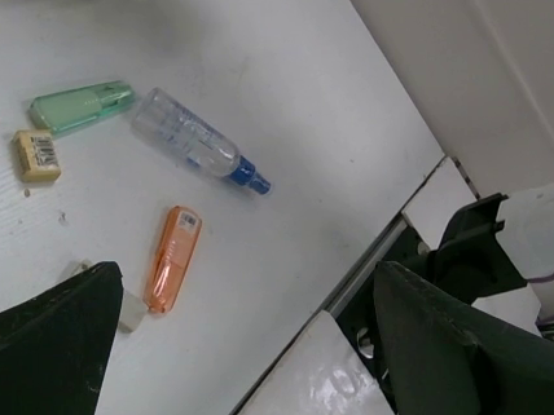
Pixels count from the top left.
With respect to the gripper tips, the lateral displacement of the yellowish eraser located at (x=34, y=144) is 14.3 centimetres to the left.
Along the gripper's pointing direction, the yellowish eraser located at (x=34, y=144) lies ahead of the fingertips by 16.3 centimetres.
